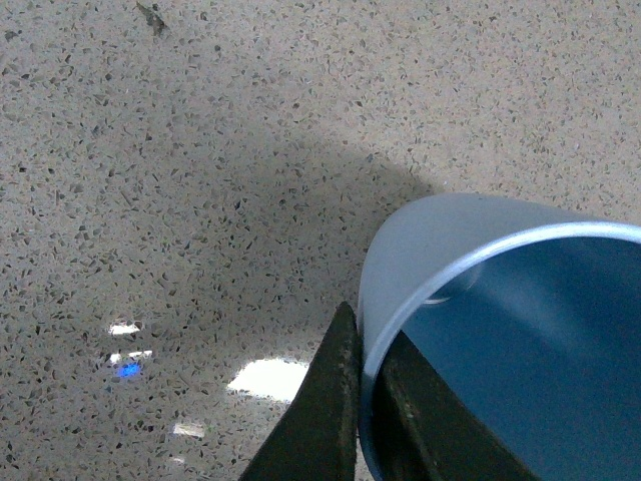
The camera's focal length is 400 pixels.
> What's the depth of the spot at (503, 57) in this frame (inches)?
8.0 inches
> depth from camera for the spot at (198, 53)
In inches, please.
6.4 inches
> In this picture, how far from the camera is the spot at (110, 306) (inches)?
5.9 inches
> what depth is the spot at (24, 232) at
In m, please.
0.141 metres
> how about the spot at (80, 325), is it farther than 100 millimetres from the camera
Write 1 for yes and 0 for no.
1
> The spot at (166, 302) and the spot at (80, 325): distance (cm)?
3.1 centimetres
